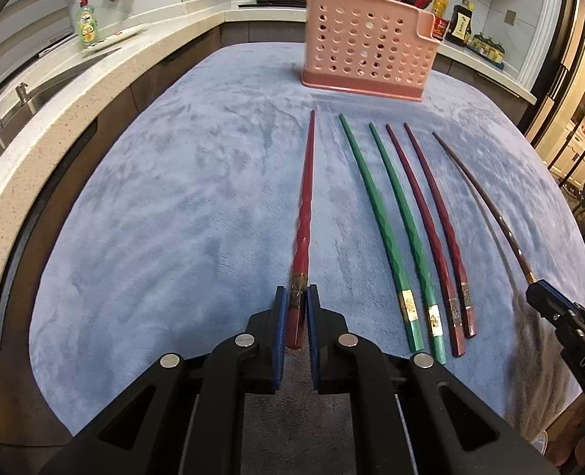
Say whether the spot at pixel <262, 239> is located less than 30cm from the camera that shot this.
Yes.
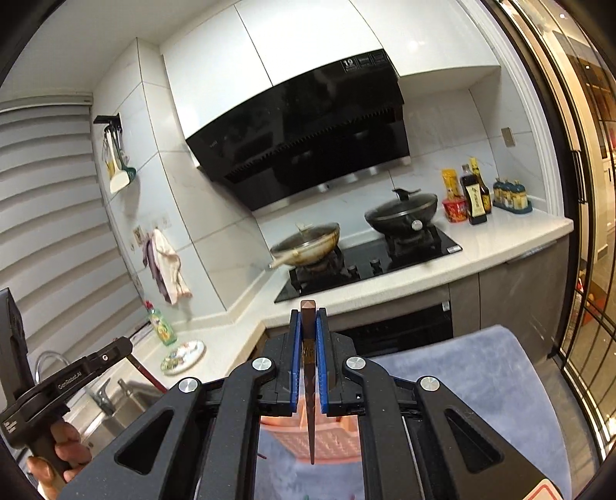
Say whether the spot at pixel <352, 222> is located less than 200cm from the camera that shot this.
Yes.
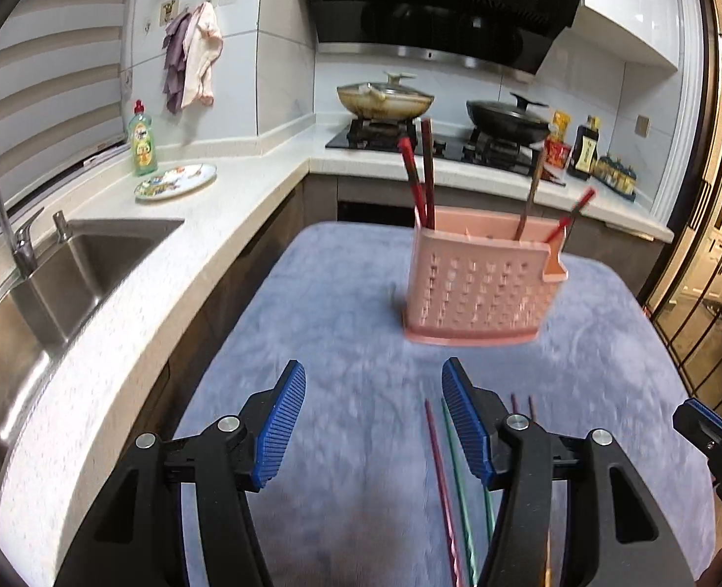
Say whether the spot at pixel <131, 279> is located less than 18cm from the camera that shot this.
No.
